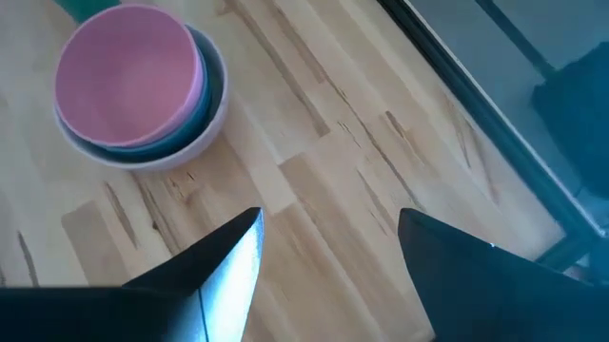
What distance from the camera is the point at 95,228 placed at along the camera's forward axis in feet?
1.258

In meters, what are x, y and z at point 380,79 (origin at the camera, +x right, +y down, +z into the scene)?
(0.111, -0.137, 0.456)

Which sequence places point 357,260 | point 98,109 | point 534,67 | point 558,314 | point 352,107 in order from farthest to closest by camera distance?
point 534,67 → point 352,107 → point 357,260 → point 98,109 → point 558,314

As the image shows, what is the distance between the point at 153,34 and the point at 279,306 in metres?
0.346

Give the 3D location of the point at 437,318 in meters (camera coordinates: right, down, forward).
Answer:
(0.036, 0.040, 0.083)

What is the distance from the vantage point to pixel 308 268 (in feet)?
1.253

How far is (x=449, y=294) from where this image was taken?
77mm

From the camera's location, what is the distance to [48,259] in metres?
0.372

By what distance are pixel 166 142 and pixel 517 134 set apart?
45.6 centimetres

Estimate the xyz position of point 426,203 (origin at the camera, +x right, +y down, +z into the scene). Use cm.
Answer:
(16.3, 4.3, 41.1)

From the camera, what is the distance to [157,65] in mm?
354

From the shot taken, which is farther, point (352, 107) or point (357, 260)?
point (352, 107)

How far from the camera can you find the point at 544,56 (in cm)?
149.7

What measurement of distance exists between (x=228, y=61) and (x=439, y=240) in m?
0.438

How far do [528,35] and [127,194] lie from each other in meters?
1.898

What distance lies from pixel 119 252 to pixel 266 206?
7.46 inches

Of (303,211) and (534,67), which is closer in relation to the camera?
(303,211)

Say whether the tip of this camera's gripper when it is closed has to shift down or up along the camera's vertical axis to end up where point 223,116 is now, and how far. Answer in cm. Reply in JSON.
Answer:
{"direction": "up", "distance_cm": 8.2}

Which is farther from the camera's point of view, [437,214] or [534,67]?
[534,67]

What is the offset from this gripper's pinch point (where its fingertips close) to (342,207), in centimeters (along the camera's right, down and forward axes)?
(3.8, 2.8, 29.5)

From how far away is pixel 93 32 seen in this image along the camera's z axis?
1.083 feet

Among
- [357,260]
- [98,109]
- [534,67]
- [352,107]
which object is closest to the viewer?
[98,109]

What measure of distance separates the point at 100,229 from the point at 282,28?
14.83 inches

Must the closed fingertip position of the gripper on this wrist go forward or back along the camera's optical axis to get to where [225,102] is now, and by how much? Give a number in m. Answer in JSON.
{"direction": "forward", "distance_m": 0.234}

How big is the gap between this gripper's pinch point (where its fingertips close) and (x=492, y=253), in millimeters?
50

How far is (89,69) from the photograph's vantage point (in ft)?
1.098

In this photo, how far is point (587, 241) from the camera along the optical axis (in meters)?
0.397
